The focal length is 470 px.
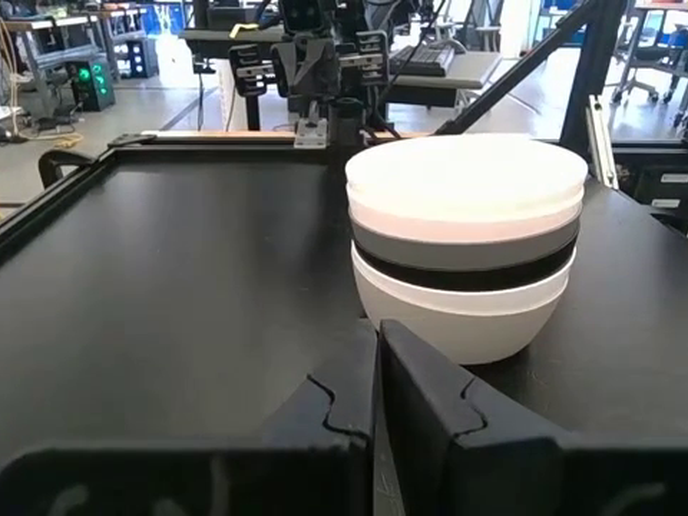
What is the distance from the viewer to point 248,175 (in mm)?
689

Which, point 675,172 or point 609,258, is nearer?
point 609,258

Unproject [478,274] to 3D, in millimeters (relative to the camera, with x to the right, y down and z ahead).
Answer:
(81, 10, 282)

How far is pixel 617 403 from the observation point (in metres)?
0.312

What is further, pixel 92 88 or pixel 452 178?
pixel 92 88

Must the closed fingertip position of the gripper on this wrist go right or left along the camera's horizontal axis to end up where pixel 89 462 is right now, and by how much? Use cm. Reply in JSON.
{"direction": "left", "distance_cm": 2.7}

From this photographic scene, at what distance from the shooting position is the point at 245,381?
32.7cm

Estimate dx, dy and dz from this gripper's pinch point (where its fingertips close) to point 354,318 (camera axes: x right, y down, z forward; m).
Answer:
(0.001, 0.031, 0.282)

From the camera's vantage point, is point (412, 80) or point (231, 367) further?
point (412, 80)

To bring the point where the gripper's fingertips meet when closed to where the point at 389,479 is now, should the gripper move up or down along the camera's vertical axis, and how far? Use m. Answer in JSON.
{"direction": "down", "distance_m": 0.106}

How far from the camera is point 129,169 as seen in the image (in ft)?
2.304

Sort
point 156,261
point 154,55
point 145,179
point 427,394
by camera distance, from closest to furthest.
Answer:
point 427,394 < point 156,261 < point 145,179 < point 154,55

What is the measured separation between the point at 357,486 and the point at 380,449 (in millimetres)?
259

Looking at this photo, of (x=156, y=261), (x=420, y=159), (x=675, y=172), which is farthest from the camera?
(x=675, y=172)

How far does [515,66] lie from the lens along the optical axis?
0.712 m

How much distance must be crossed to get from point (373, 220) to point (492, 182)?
77mm

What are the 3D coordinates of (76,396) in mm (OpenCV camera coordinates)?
(-184, 95, 312)

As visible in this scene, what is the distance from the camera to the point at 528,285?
0.957 ft

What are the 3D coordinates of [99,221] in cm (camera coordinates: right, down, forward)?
(-29.2, -4.4, 54.7)

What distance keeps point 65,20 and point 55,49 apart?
30.5 cm

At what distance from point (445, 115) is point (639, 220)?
0.640 meters

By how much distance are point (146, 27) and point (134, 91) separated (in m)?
0.838

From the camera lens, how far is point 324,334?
1.221 feet

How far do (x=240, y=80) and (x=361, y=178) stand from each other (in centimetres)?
32.4

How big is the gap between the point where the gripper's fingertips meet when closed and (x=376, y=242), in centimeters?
19.5

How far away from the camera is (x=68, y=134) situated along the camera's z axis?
3925mm

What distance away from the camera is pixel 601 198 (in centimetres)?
62.3
